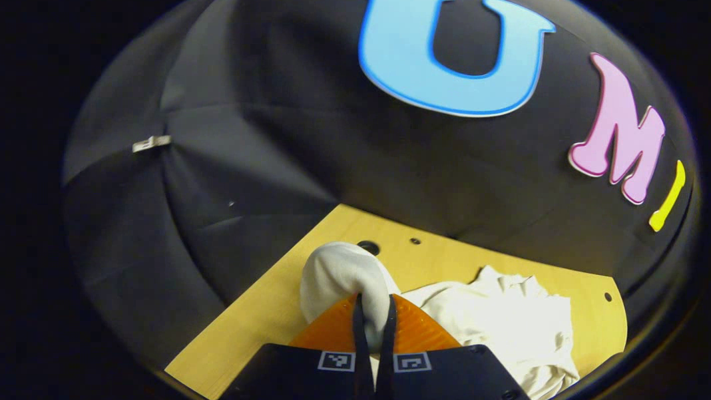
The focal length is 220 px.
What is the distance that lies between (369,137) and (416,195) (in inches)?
6.79

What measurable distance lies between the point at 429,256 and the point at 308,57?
21.44 inches

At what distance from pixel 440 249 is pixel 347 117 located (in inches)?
15.60

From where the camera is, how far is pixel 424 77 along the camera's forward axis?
0.269 m

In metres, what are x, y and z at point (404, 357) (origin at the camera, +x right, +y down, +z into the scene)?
(0.017, 0.071, 0.061)

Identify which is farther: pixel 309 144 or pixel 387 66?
pixel 309 144

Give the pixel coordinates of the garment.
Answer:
(511, 318)

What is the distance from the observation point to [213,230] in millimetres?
490

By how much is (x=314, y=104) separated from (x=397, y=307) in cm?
40.7

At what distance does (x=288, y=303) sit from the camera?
1.015ft

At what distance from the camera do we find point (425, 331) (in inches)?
3.25

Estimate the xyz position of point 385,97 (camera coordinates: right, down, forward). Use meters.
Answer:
(0.046, -0.199, 0.323)

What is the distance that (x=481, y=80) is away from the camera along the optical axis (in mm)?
236

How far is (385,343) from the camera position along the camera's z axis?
75mm

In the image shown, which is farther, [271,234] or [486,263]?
[271,234]

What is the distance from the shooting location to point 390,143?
38.3 cm

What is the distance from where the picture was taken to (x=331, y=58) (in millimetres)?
304

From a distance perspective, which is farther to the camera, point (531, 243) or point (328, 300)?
point (531, 243)
